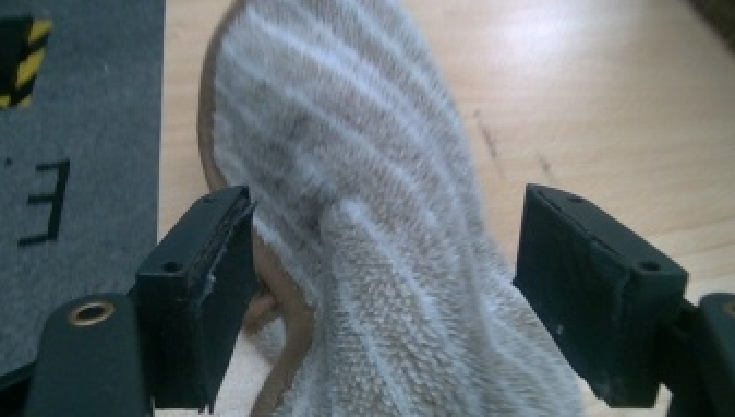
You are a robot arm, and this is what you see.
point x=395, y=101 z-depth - 13.4cm
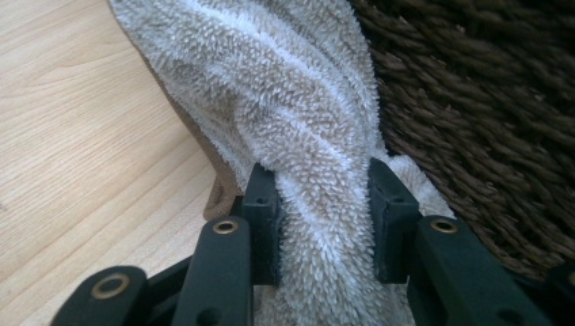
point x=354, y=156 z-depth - 8.4cm
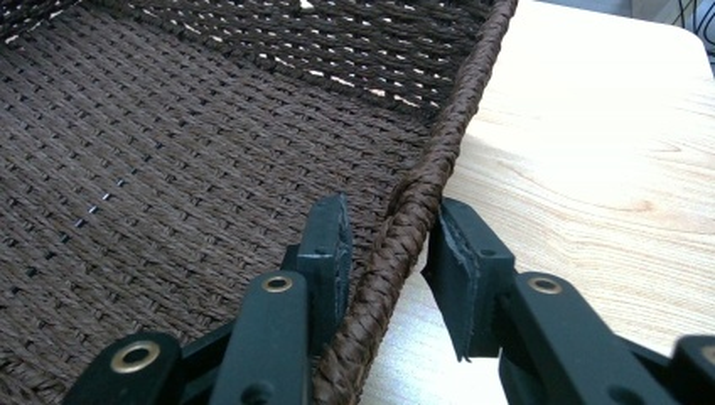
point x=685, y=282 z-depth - 20.6cm
